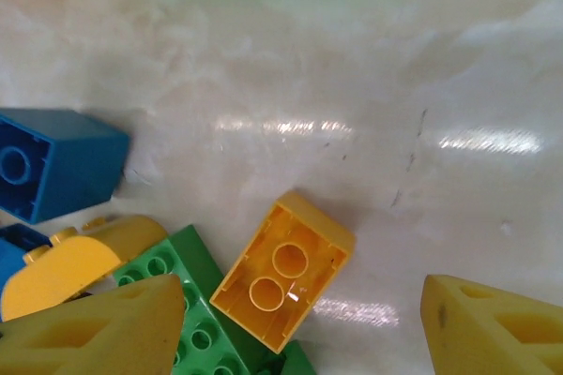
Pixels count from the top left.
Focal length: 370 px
- Would light from a torch held at the blue brick at (63, 157) have to travel right or left across the picture to reach the long green brick at (216, 347)?
= right
- If the two objects switched spots, which would shift left in the camera's view, the blue brick at (63, 157) or the long green brick at (216, 347)?
= the long green brick
- A curtain is lowered over the photo from its top edge. Which of the blue brick at (63, 157) or the long green brick at (216, 347) gets covered first?
= the blue brick
- Suppose the gripper picks items starting from the bottom of the frame and working up. Which of the blue brick at (63, 157) or the long green brick at (216, 347) does it pick first?
= the long green brick
